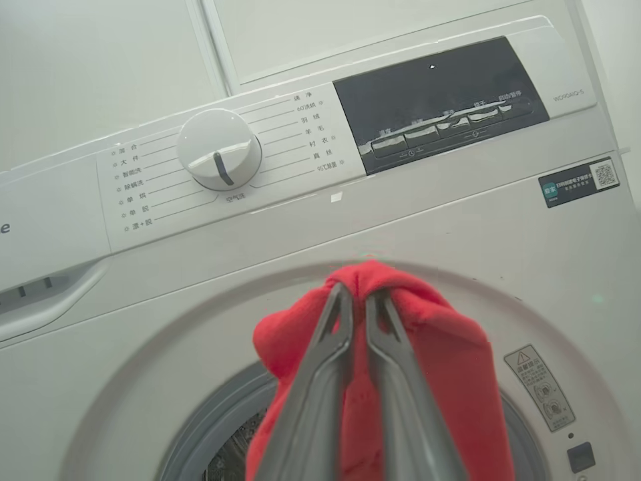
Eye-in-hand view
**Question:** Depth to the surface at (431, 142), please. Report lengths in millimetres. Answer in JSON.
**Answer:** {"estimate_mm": 228}

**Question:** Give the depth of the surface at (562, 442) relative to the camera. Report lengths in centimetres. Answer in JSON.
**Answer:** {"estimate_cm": 23.2}

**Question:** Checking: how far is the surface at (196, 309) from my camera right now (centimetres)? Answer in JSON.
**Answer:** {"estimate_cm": 23.1}

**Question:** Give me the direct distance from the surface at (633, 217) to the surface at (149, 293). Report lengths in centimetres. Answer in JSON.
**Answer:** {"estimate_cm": 35.8}

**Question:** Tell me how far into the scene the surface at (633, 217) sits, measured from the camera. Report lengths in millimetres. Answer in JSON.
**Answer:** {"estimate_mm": 222}

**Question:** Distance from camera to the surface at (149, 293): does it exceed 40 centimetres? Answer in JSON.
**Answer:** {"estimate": false}

